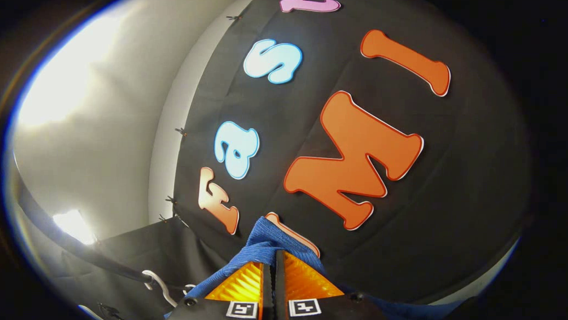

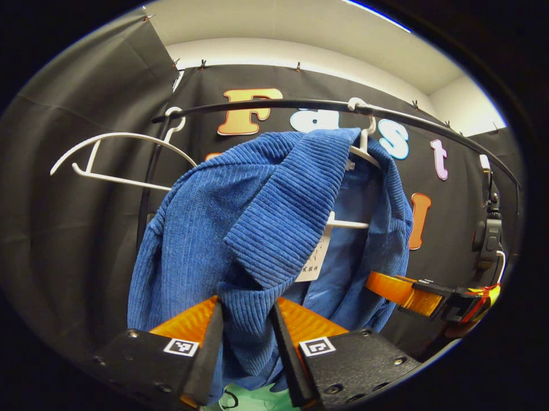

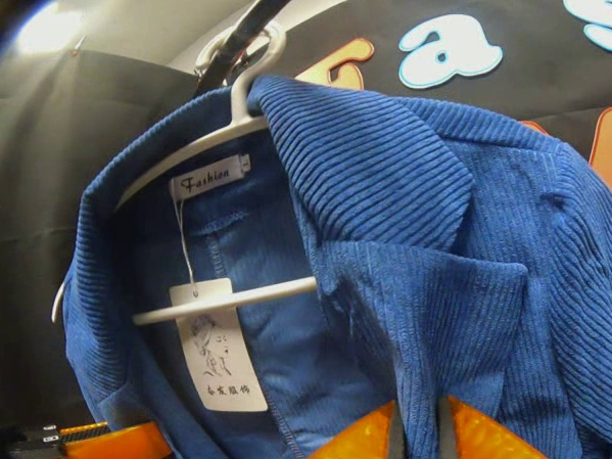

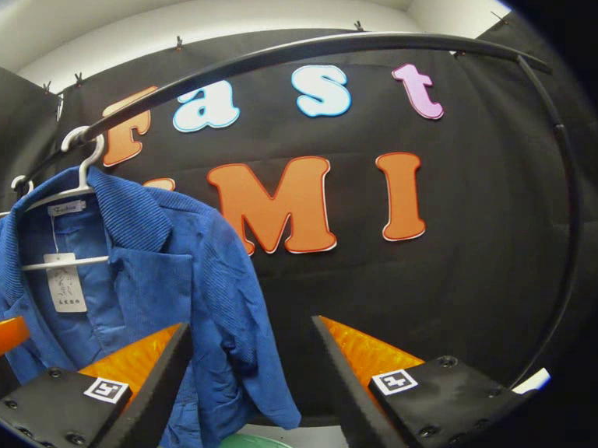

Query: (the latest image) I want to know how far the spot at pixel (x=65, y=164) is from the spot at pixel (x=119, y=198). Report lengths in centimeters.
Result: 76.4 centimetres
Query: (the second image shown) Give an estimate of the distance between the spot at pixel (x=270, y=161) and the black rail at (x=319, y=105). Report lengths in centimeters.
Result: 15.3 centimetres
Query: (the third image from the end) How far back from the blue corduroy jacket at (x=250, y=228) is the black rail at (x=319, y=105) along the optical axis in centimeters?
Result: 10.2 centimetres
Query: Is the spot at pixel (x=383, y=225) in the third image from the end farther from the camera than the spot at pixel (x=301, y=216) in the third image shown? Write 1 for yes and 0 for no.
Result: 1
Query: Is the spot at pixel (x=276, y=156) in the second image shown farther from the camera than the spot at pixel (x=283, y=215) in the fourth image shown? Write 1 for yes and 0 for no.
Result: 0
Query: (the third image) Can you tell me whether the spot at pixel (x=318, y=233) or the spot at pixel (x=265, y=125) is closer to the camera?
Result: The spot at pixel (x=318, y=233)
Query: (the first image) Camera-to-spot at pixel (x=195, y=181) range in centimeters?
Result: 85.5 centimetres
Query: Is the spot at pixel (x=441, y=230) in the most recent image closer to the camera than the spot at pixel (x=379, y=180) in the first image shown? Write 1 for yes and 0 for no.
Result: 0
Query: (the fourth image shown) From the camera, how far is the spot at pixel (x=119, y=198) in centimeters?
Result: 22.9 centimetres
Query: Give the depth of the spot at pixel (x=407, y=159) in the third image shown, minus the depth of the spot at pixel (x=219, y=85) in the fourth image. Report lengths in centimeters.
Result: -58.2 centimetres
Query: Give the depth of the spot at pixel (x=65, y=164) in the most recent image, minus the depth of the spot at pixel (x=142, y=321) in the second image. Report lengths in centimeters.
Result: 48.9 centimetres
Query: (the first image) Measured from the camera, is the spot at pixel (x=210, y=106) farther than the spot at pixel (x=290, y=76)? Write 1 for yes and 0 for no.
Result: 1
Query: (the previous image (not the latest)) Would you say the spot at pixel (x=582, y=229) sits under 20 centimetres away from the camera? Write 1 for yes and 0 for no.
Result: 1
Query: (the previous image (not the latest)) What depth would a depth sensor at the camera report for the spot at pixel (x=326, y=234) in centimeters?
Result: 13.2 centimetres
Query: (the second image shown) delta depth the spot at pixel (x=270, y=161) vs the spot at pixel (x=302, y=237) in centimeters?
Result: 2.4 centimetres
